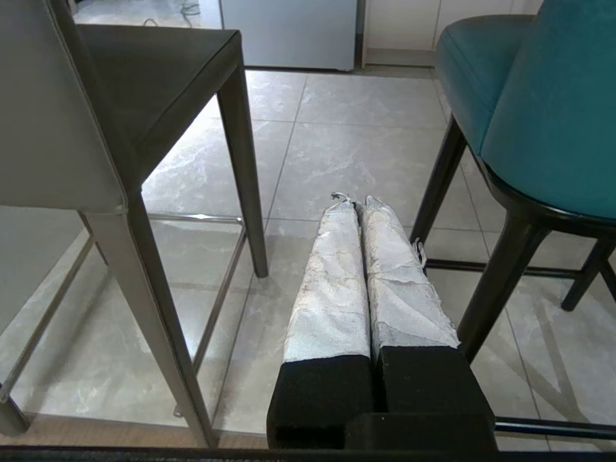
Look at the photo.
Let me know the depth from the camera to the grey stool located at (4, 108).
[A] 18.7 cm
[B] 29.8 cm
B
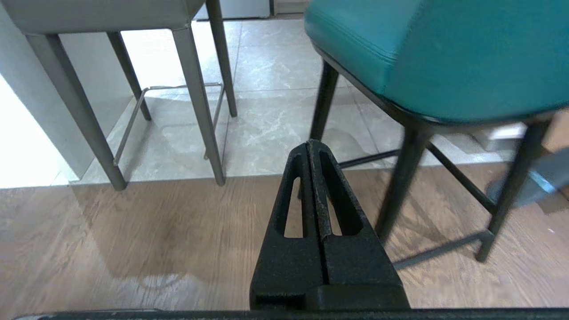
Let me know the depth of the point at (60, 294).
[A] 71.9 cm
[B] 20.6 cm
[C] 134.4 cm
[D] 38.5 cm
A
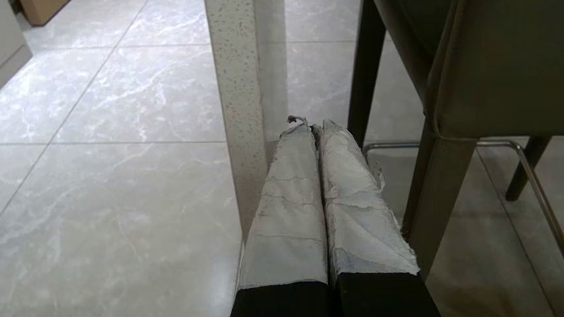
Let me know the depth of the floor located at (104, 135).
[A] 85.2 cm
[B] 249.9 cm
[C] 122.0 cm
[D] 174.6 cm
C
